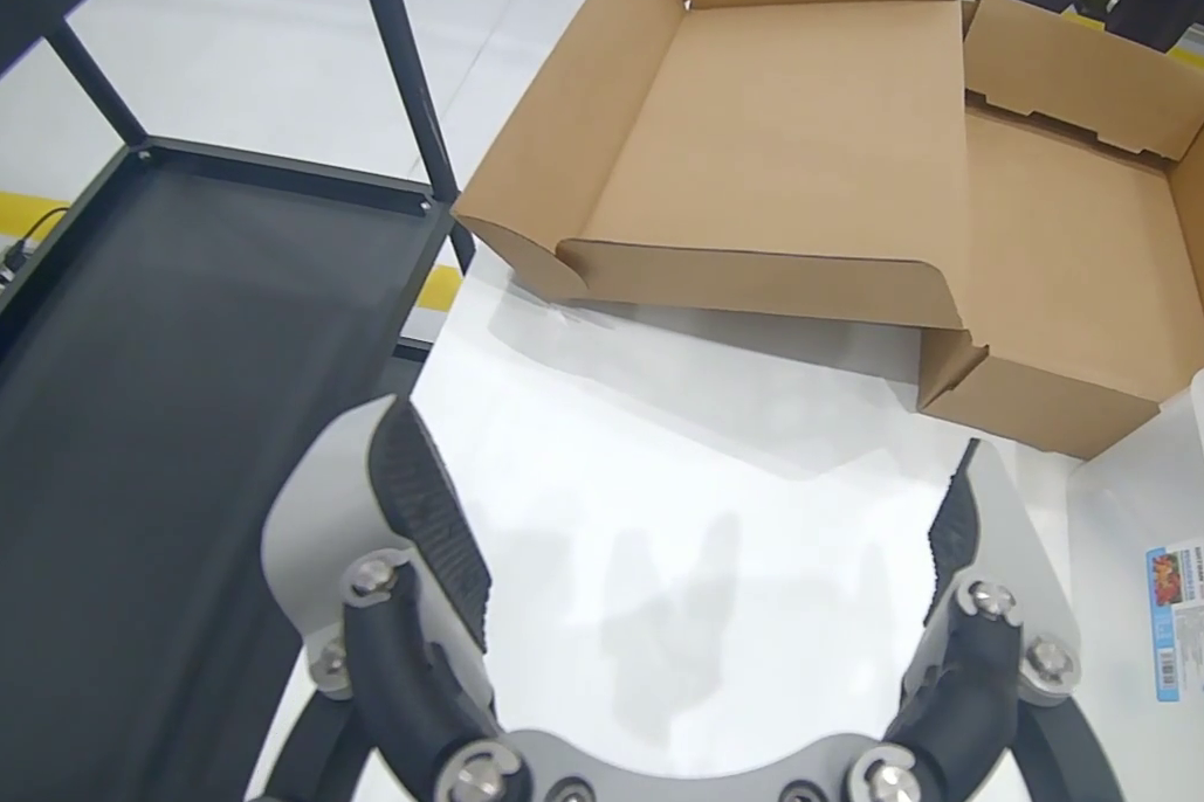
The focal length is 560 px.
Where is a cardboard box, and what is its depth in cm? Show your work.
Position in the image: (744, 125)
Opposite edges: (523, 96), (963, 123)
Size in pixels = sqrt((963 - 523)^2 + (123 - 96)^2) = 441 px
Real size: about 24.7 cm
Depth = focal length * real size / size in pixels = 560 * 24.7 / 441 = 31.4 cm
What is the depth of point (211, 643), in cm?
38.1
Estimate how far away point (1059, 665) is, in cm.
8.0
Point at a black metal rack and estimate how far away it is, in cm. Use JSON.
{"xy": [110, 447], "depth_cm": 42.8}
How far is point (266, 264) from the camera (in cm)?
50.1
